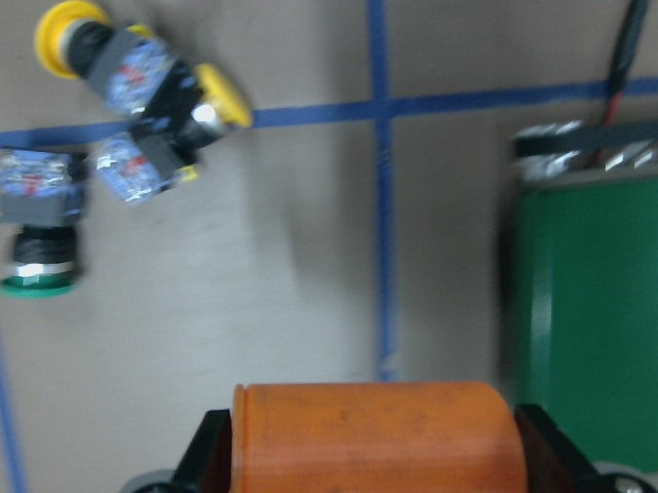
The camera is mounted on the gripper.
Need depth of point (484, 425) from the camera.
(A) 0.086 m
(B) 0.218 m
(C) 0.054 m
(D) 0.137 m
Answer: D
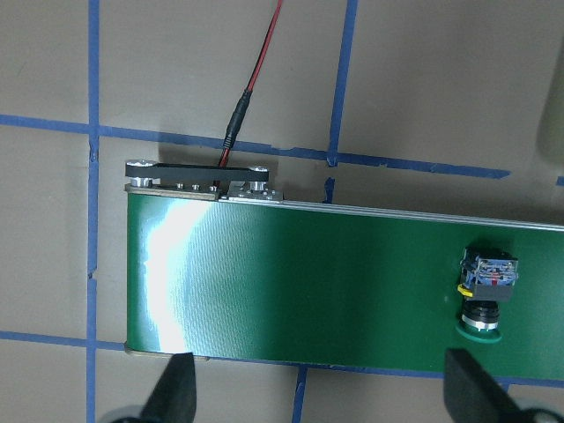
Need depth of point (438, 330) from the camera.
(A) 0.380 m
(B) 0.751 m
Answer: A
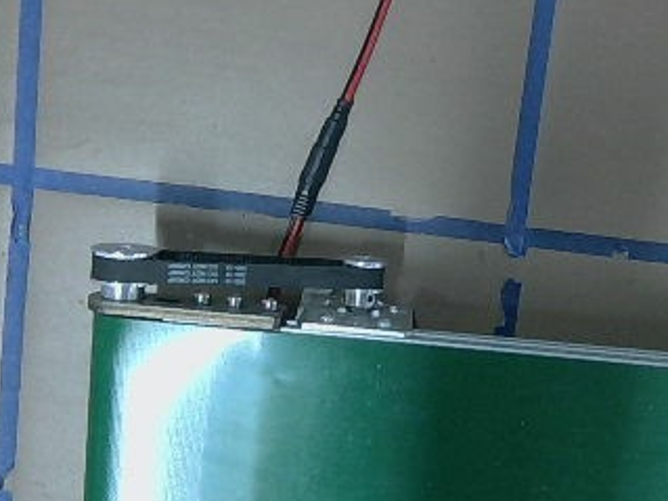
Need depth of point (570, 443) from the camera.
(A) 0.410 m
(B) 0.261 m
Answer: A
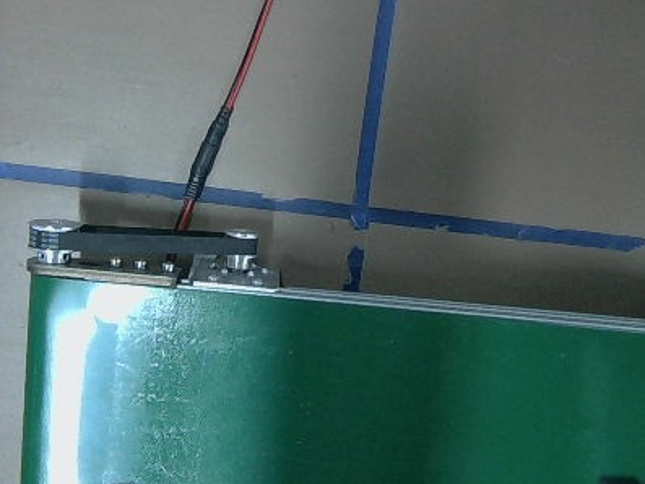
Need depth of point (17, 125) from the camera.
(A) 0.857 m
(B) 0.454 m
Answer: B
